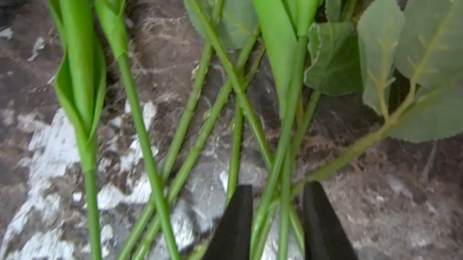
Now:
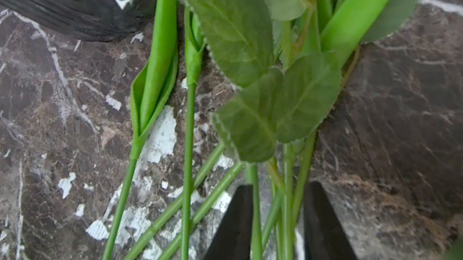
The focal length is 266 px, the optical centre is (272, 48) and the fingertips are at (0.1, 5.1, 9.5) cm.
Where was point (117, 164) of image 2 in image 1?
[6, 193]
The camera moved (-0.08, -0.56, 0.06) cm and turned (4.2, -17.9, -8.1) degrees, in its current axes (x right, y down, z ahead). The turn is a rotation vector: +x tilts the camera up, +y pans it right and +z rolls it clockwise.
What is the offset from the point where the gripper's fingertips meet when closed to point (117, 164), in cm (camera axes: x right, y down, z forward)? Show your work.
In image 1: (6, 193)
Lens distortion: small
Without the rotation = (6, 193) rotated by (-4.2, 17.9, 8.1) degrees = (116, 157)
Disparity in y = 157 − 164 = -7 px, too small to triangulate
Estimated depth ≈ 19.8 cm
Right of the camera ≈ -11.5 cm
Down from the camera ≈ 8.1 cm
From the fingertips = (right, down, depth) − fingertips = (-11.5, 8.1, 19.8) − (0.1, 5.1, 9.5) = (-11.6, 3.0, 10.3) cm
Would the fingertips close on that exact spot? no
